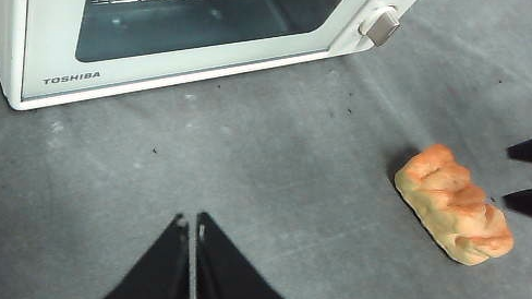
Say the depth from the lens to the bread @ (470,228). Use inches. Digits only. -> 16
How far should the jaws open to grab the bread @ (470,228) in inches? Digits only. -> 2
